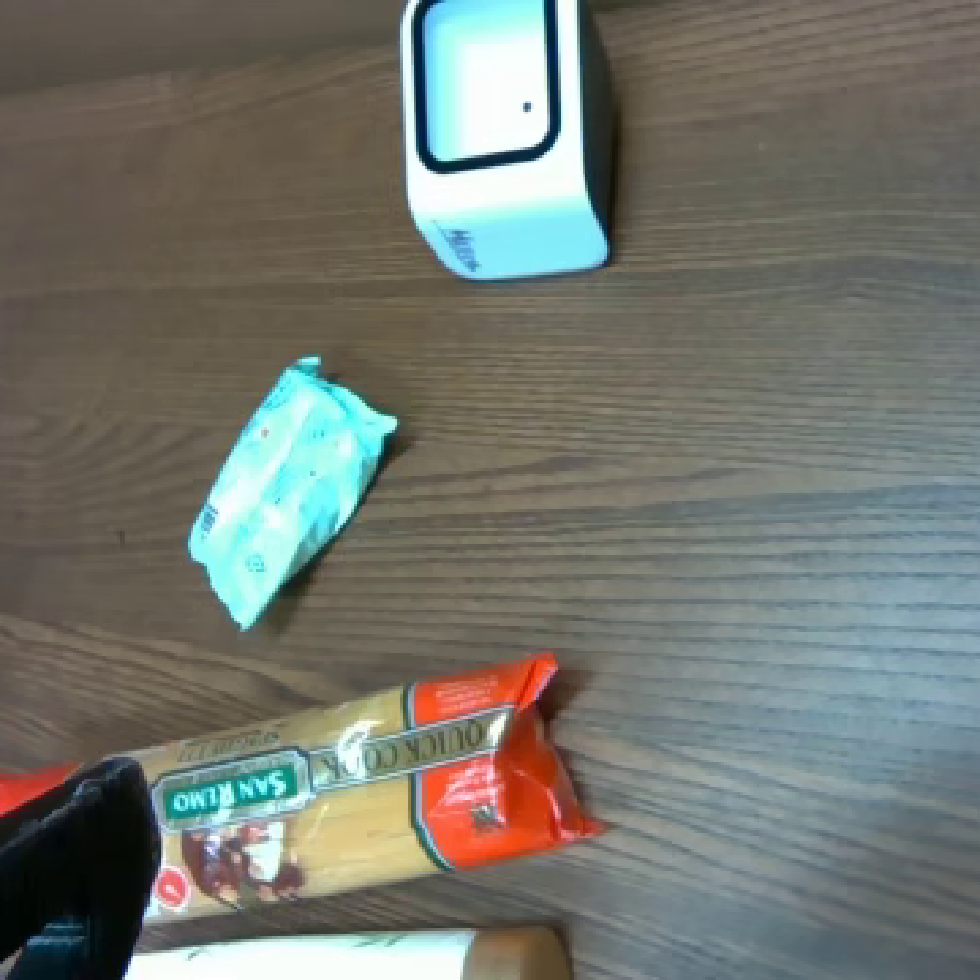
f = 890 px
Does the gripper move away from the teal packet at pixel column 303, row 461 when it travels right? Reply YES or NO.
YES
Is the spaghetti packet at pixel column 396, row 788 placed to the left of the hand? Reply YES or NO.
YES
Compared to the teal packet at pixel column 303, row 461, is the spaghetti packet at pixel column 396, row 788 down or up on screen?
down
